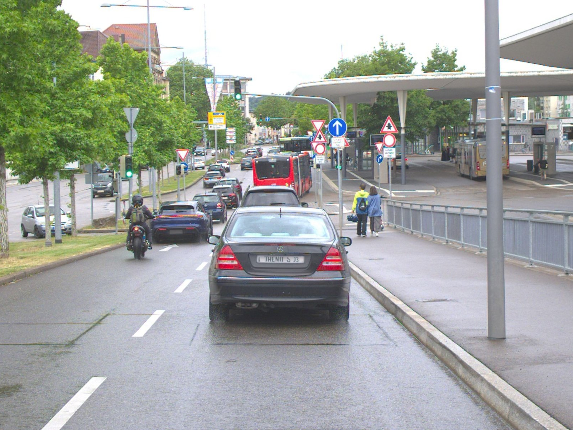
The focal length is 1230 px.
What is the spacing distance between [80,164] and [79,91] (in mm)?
5076

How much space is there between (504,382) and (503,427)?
0.91 meters

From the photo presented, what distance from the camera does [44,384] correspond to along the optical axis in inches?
396

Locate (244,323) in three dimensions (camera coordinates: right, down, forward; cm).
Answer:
(-49, 126, 1447)

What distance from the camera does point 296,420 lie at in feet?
27.5

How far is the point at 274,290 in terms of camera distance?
13.6 m

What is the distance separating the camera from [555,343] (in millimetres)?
11217

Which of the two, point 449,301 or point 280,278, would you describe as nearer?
point 280,278

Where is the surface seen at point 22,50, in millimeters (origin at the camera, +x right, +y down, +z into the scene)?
(-5707, -3519, 26485)

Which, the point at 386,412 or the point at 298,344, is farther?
the point at 298,344

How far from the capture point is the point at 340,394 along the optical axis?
9526 millimetres

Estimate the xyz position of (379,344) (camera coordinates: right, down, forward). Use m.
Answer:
(0.97, 1.33, 12.70)

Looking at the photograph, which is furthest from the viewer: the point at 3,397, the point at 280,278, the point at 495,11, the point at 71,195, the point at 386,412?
the point at 71,195

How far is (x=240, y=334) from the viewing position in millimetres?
13457

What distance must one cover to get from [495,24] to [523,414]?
444cm

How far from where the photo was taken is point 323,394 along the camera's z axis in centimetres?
940

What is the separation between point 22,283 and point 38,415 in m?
12.8

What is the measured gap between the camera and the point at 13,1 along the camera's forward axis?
2587 cm

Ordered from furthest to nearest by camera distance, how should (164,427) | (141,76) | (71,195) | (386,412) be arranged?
(141,76), (71,195), (386,412), (164,427)

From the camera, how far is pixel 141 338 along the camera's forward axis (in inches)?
512

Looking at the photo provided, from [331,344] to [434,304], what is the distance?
2.67 meters

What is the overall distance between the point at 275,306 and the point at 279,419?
5346 mm
